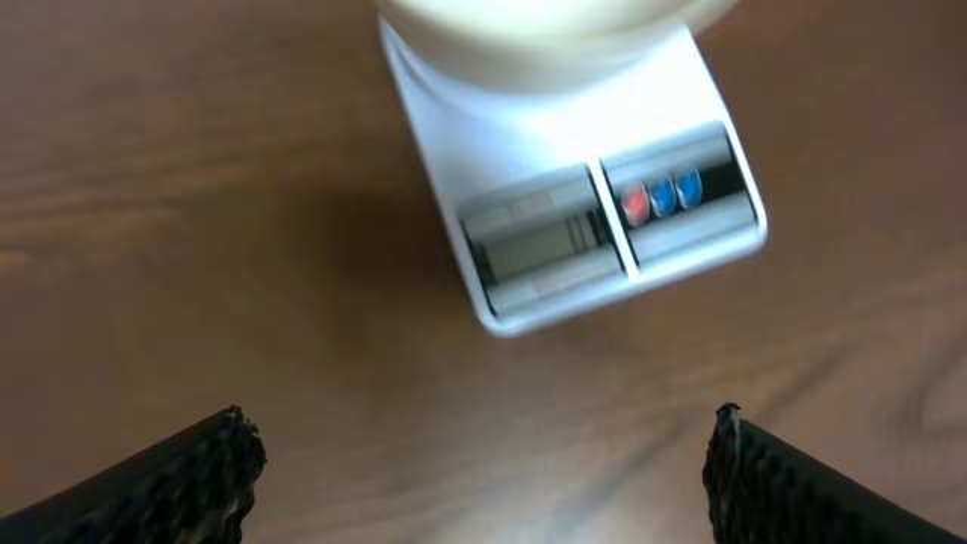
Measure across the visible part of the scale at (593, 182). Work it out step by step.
Actual size ≈ 15.2 cm
Edges: (431, 185), (715, 87)
Size in pixels = √((715 - 431)² + (185 - 87)²) = 300 px
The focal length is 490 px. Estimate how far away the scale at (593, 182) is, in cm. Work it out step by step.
Distance from the camera = focal length × actual size / size in pixels = 490 × 15.2 / 300 = 24.8 cm
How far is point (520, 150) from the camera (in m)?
0.234
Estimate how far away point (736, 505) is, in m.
0.091
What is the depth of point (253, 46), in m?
0.264
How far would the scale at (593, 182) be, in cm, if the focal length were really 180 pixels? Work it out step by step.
Distance from the camera = focal length × actual size / size in pixels = 180 × 15.2 / 300 = 9.1 cm
